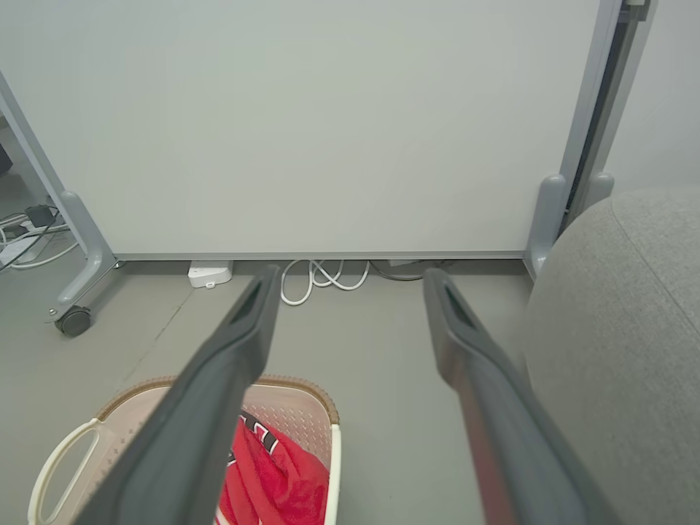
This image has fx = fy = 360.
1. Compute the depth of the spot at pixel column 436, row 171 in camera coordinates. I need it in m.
Around 0.618 metres
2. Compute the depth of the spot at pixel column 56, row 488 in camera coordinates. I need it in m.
Around 0.494 metres
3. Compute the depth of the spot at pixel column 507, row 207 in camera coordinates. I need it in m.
Around 0.648 metres
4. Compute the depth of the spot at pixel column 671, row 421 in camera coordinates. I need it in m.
Around 0.203 metres
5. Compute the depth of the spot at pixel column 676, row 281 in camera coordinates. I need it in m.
Around 0.248 metres
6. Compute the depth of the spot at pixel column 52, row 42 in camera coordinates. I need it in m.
Around 0.554 metres
